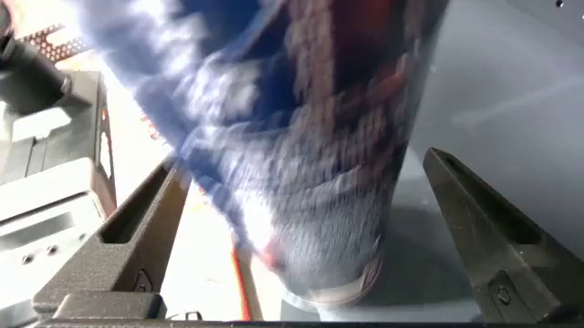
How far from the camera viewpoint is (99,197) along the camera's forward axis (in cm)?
35.8

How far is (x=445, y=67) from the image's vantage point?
25.3cm

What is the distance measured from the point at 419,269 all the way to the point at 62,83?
0.519 m

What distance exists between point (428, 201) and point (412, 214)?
1.3 cm

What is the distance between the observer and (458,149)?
207 millimetres

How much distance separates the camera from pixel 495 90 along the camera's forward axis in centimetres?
23.1

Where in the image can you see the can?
[301, 137]

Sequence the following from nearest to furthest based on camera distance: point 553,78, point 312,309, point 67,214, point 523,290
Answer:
point 523,290 → point 312,309 → point 553,78 → point 67,214

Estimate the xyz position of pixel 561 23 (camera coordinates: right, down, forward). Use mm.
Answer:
(201, -103, 226)

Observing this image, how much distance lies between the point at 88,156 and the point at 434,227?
40.6cm

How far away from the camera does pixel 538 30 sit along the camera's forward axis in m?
0.243

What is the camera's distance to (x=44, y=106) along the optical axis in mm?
423

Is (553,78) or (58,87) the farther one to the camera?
(58,87)

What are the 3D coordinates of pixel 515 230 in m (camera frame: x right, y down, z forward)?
(0.061, 0.019, 0.082)

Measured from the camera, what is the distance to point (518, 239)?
0.080 metres

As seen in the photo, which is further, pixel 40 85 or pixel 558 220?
pixel 40 85

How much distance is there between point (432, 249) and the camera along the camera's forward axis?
6.83 inches

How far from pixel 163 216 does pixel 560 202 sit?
8.51 inches
